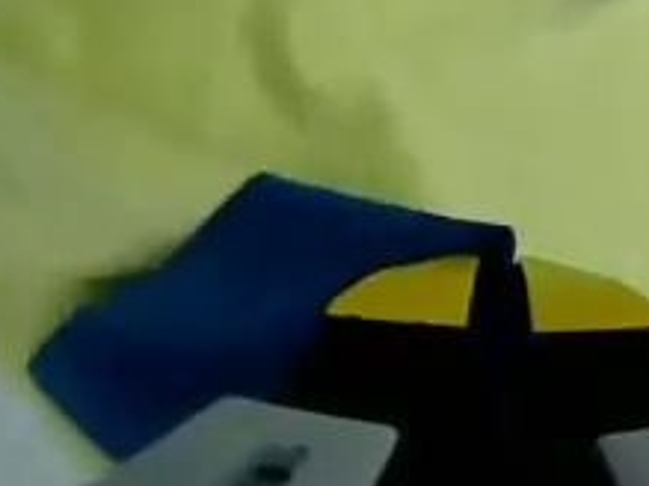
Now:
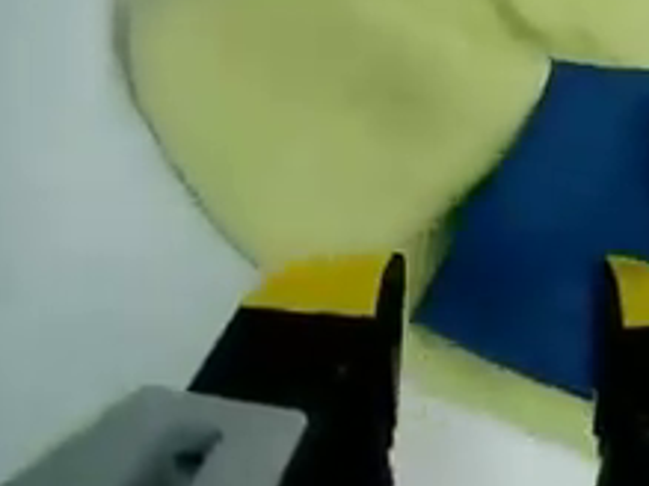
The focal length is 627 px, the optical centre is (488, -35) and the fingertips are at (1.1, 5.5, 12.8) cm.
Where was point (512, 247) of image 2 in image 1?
[132, 352]
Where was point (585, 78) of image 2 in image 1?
[287, 202]
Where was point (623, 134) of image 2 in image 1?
[318, 274]
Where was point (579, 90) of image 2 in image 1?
[270, 217]
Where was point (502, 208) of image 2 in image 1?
[132, 315]
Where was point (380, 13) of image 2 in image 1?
[66, 52]
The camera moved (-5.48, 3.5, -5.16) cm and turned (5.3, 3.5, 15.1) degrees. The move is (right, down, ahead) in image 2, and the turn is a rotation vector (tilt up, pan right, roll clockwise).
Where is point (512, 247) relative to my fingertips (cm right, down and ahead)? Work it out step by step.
Same point in image 1: (132, 352)
Lens distortion: too large to triangulate
Estimated depth ≈ 13.7 cm
Right of the camera ≈ 0.6 cm
Down from the camera ≈ 6.6 cm
Offset = (right, down, depth) - fingertips = (0.6, 6.6, 13.7) - (1.1, 5.5, 12.8) = (-0.5, 1.1, 0.9) cm
Is that point where the fingertips would close? maybe
